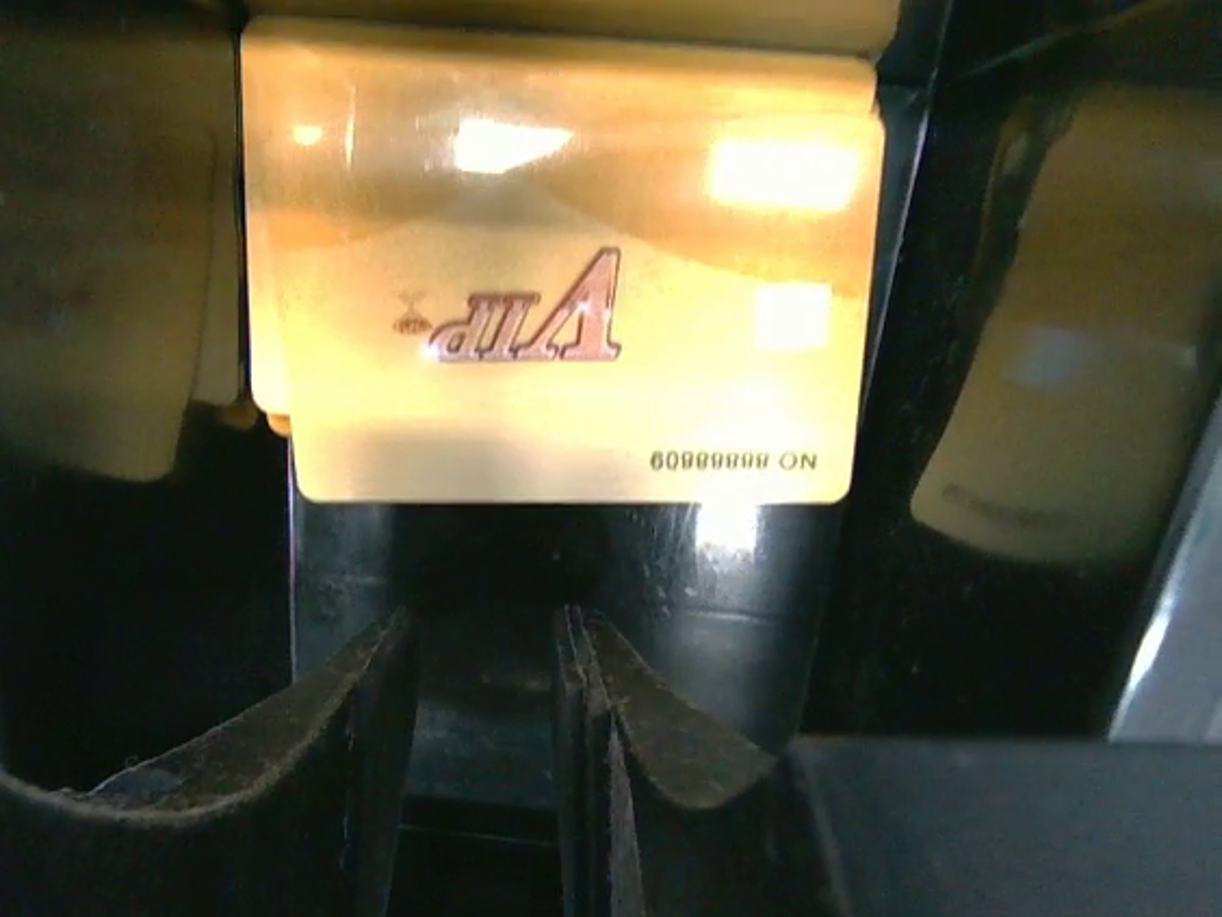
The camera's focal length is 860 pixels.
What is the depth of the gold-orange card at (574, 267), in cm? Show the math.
True span ~ 8.7 cm
Opposite edges: (250, 258), (869, 276)
Apparent span = sqrt((869 - 250)**2 + (276 - 258)**2) = 619 px
Depth = focal length * true span / apparent span = 860 * 8.7 / 619 = 12.1 cm
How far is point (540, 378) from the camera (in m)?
0.125
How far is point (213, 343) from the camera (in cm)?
11.7
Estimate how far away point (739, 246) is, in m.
0.118
